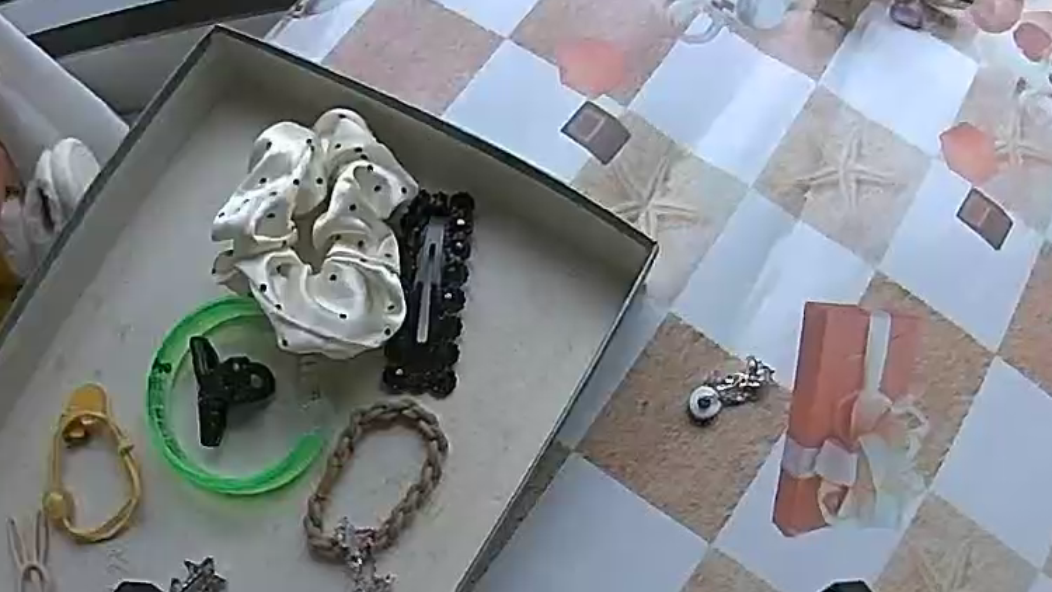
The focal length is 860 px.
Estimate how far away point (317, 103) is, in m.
0.351
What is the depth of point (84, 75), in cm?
95.7
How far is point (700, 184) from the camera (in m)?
0.348
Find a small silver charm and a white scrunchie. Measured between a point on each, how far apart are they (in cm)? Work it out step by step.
Small silver charm: pixel (756, 376), depth ≈ 32.4 cm
White scrunchie: pixel (303, 232), depth ≈ 32.0 cm
Offset in the image plane ≈ 18.3 cm
Depth offset = 32.4 − 32.0 = 0.4 cm
Straight-line distance = √(offset in the image plane² + depth offset²) = √(18.3² + 0.4²) = 18.3 cm
